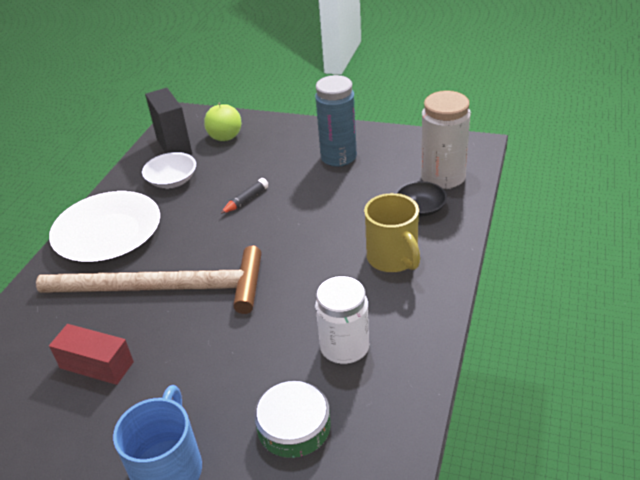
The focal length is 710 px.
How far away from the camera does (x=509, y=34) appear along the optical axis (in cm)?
305.1

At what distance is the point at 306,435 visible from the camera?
77.4 cm

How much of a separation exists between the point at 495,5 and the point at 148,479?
3.04 m

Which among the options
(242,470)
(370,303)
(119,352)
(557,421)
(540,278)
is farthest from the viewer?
(540,278)

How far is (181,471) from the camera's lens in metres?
0.75

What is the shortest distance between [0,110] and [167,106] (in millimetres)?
1965

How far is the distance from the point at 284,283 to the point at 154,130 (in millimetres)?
473

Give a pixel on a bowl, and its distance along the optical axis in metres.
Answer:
(424, 196), 1.128 metres

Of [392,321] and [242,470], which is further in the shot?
[392,321]

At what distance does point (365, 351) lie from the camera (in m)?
0.89

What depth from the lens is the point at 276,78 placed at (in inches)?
114.33

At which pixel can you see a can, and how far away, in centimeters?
(292,419), 79.0 centimeters

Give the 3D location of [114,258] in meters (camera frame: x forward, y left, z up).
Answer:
(1.075, 0.310, -0.028)

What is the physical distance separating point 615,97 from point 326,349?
2132mm

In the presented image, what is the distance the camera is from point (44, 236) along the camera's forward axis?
7.304 ft

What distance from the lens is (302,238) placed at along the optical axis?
1079 mm

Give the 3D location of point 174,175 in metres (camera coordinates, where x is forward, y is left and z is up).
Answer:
(1.224, 0.250, 0.111)

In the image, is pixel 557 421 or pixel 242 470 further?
pixel 557 421

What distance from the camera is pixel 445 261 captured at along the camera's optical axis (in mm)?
1017
